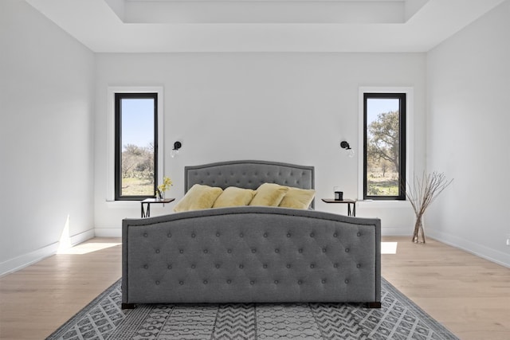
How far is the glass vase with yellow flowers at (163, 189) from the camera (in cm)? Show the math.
Endpoints: (169, 177), (158, 198)
Physical span ≈ 33.6 cm
Span in the image = √((169 - 158)² + (198 - 177)²) = 24 px
Focal length ≈ 380 px
Depth = focal length × physical span / span in the image = 380 × 33.6 / 24 = 532.0 cm
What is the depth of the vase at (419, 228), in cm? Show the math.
Endpoints: (419, 217), (418, 243)
Physical span ≈ 37.1 cm
Span in the image = √((419 - 418)² + (243 - 217)²) = 26 px
Depth = focal length × physical span / span in the image = 380 × 37.1 / 26 = 542.2 cm
